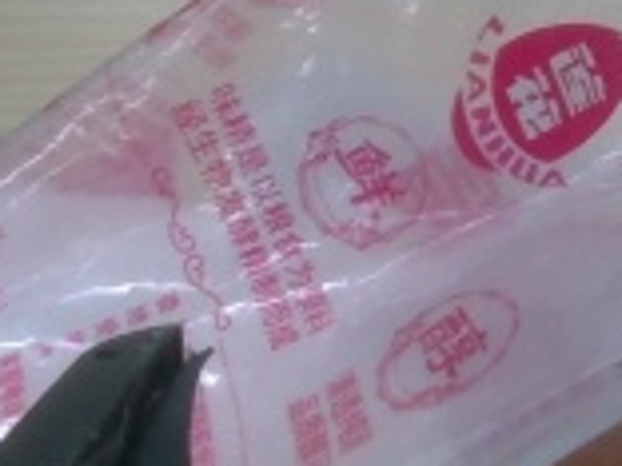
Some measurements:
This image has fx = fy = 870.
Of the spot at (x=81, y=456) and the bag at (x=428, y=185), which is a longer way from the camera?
bag at (x=428, y=185)

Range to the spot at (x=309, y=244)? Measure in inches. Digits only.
5.1

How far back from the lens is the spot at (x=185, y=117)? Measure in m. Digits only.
0.138

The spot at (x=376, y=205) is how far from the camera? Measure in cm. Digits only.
12.9

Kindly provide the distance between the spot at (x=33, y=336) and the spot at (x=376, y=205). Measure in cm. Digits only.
5.5

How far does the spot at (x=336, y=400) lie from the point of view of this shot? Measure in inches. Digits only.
4.4

